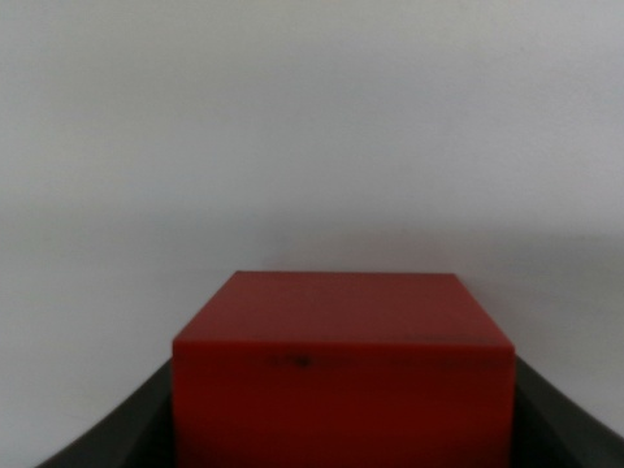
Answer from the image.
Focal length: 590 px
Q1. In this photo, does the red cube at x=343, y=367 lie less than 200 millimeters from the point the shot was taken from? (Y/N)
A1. Y

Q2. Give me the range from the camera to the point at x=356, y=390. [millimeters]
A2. 93 millimeters, roughly.

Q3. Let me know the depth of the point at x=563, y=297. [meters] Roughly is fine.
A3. About 0.13 meters.

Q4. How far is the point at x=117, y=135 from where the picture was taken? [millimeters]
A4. 143 millimeters or so.

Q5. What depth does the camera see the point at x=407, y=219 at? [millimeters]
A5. That's 133 millimeters.

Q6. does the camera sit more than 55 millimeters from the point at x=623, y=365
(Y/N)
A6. Y

